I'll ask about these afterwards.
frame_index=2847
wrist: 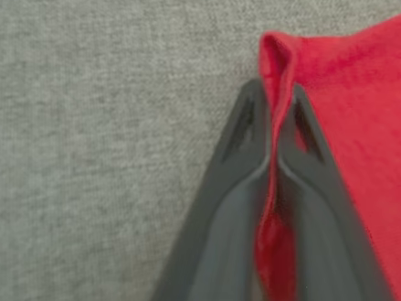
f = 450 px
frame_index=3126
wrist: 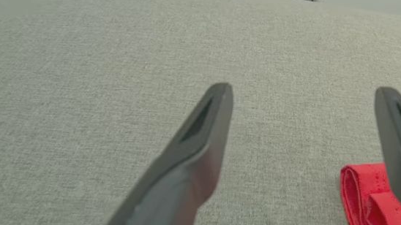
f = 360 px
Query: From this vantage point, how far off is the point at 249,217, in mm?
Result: It's about 213 mm away.
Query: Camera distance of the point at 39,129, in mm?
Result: 262 mm or so.
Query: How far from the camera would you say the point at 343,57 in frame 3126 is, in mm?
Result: It's roughly 329 mm from the lens.
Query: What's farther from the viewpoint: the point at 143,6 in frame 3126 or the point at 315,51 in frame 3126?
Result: the point at 143,6 in frame 3126
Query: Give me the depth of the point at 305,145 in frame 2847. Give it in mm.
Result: It's 86 mm away.
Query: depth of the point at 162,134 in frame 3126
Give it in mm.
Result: About 255 mm from the camera.
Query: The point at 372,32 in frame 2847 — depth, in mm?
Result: 98 mm or so.
